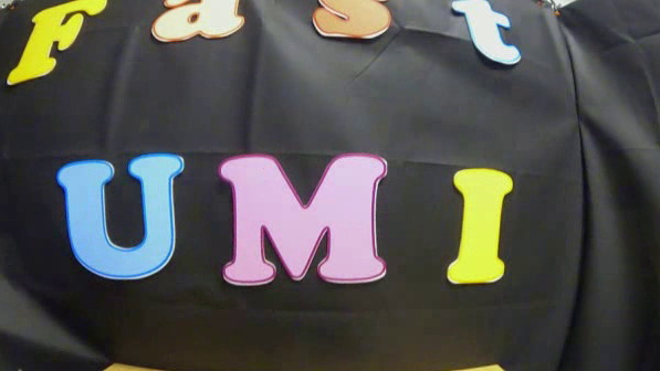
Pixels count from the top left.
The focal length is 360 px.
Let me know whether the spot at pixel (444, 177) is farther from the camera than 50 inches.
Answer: no
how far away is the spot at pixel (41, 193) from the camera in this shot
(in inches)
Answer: about 26.4 inches
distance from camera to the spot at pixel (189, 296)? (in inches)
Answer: about 28.2 inches
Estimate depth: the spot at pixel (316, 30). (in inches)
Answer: about 31.6 inches
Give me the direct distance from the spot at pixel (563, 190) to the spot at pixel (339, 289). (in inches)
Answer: about 27.3 inches
